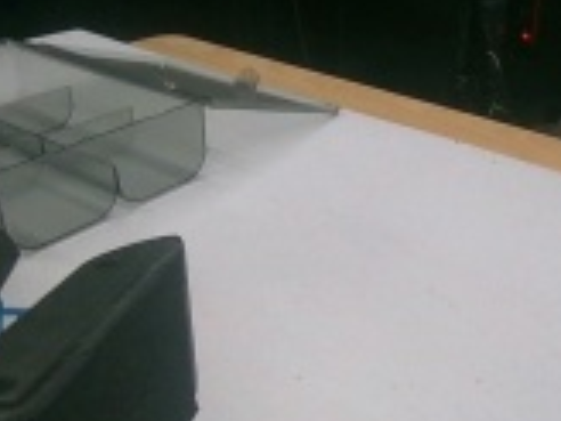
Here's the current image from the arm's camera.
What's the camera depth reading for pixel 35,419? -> 6.2 cm
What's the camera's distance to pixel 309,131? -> 50.0 cm
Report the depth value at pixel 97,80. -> 48.9 cm
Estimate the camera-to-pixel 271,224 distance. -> 38.9 cm
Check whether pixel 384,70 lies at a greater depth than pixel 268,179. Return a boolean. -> true
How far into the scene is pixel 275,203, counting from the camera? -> 40.9 cm
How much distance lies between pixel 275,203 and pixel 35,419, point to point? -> 34.8 cm
